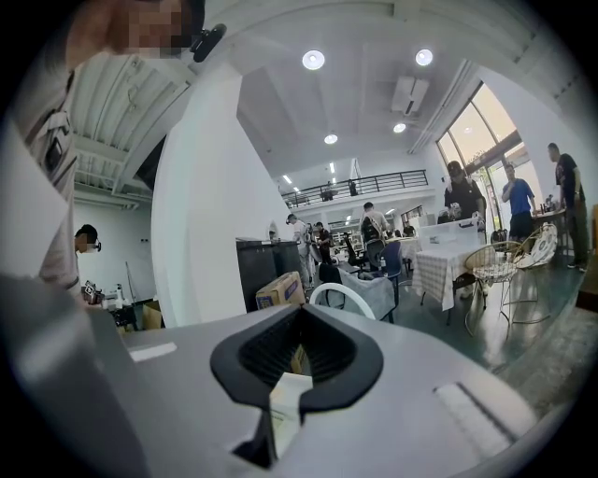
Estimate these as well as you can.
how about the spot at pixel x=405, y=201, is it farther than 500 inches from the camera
No
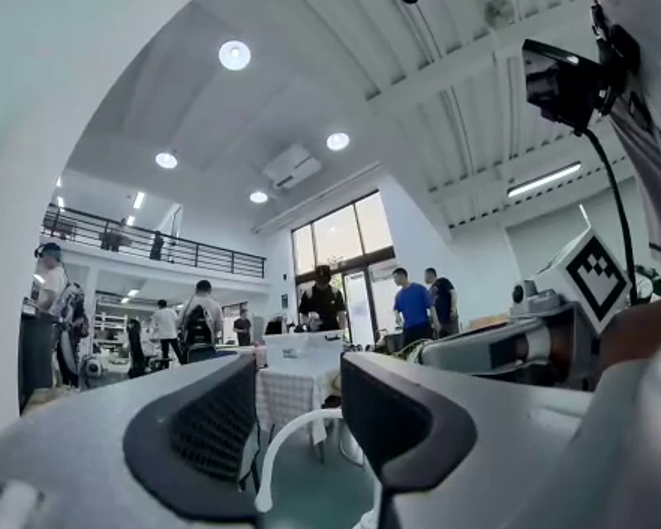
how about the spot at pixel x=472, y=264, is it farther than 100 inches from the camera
Yes
